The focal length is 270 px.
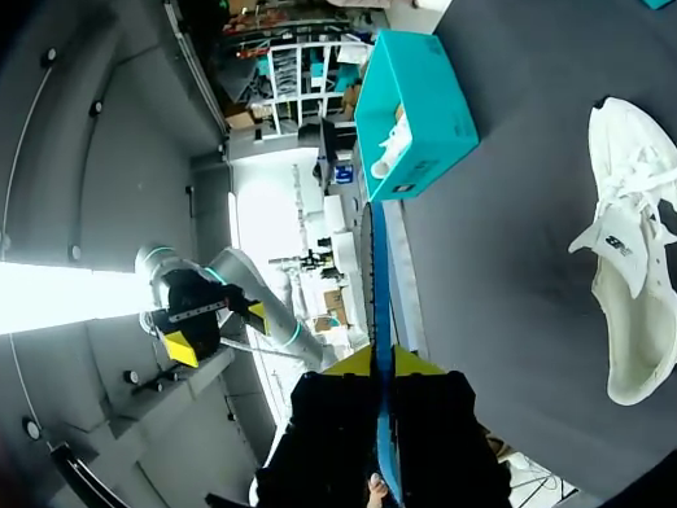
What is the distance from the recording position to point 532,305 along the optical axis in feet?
1.154

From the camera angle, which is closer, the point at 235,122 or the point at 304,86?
the point at 304,86

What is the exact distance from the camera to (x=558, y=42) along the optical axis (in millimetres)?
177

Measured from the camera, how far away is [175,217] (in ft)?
13.629

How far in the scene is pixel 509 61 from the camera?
0.280 meters

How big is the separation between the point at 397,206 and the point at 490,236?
521 mm

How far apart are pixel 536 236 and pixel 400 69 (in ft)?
1.264

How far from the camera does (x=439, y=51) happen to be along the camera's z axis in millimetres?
435

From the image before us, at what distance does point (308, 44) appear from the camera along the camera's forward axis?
2.570 m

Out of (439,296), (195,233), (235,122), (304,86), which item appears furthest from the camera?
(195,233)

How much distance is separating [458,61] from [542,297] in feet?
1.551

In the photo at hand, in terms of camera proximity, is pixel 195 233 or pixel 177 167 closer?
pixel 177 167

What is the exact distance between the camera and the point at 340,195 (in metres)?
2.566

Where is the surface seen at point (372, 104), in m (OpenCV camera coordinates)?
(0.088, -0.447, 0.724)

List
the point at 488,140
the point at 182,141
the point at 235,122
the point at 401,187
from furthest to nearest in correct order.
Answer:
the point at 235,122
the point at 182,141
the point at 401,187
the point at 488,140

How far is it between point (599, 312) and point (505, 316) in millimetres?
221

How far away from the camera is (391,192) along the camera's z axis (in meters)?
0.689

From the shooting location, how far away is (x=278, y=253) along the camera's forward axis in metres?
4.855

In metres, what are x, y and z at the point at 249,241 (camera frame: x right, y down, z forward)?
(-1.663, -0.218, 4.897)

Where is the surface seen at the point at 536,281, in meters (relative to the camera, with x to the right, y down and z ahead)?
(0.301, 0.046, 0.338)

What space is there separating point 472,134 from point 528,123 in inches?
5.34

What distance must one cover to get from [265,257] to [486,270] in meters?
4.682

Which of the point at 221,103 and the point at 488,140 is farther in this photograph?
the point at 221,103
